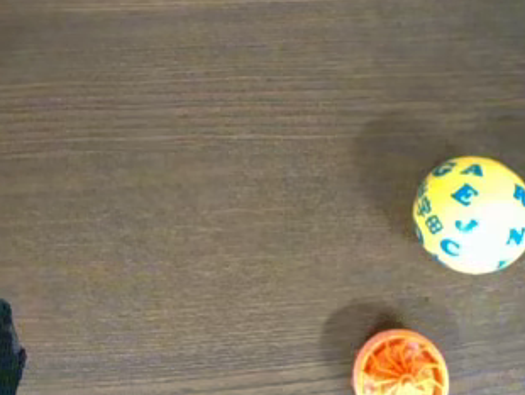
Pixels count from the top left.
To reach the horizontal middle of the picture, the yellow ball must slide left.
the way the orange lattice toy has to move sideways to be horizontally centred in the shot: left.
For the yellow ball versus the orange lattice toy in the camera frame, the vertical direction is up.
